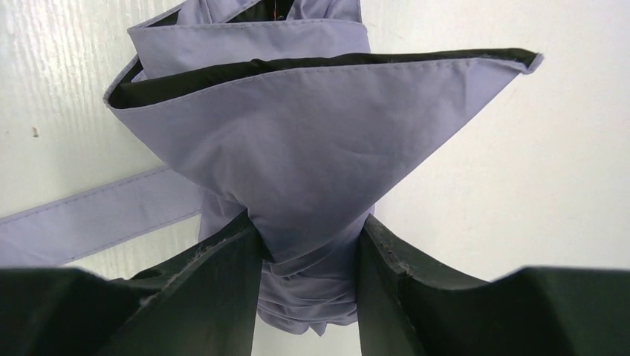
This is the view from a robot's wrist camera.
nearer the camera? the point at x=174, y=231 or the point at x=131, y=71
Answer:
point at x=131, y=71
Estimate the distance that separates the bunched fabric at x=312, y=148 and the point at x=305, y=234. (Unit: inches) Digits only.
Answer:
1.3
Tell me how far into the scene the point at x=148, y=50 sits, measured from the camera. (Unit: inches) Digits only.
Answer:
4.1
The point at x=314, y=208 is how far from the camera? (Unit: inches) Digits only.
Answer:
4.1
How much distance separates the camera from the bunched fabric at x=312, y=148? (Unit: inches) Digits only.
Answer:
3.7
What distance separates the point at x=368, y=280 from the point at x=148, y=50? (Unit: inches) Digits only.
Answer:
4.1
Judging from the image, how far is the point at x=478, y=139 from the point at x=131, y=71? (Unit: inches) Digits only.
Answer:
8.1
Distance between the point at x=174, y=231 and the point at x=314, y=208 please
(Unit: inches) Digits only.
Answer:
3.6
